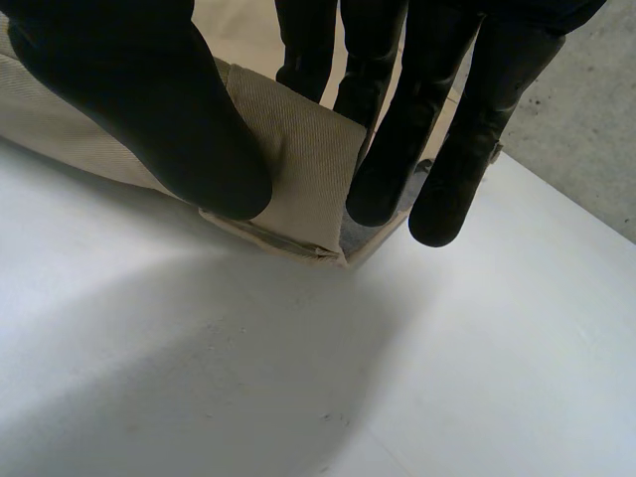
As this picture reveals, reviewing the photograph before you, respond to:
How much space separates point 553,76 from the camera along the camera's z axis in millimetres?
522

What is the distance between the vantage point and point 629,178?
1.642 feet

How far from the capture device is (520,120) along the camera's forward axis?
55.8 cm

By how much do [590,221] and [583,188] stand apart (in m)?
0.056

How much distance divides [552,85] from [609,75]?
0.204ft

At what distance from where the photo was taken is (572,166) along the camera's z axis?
0.534 m

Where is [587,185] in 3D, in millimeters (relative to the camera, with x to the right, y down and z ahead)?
(372, -68, 528)

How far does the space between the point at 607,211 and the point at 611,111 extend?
5.09 inches

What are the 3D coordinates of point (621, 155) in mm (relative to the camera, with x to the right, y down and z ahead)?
(396, -103, 500)

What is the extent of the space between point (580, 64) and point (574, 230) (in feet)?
0.732

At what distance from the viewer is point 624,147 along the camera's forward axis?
496mm

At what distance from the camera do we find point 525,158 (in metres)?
0.566

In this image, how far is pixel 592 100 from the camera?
504 mm

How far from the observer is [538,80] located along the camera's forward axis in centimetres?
53.4

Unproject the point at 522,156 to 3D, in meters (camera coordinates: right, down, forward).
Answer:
(0.303, -0.115, 0.568)

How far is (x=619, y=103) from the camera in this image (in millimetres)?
488
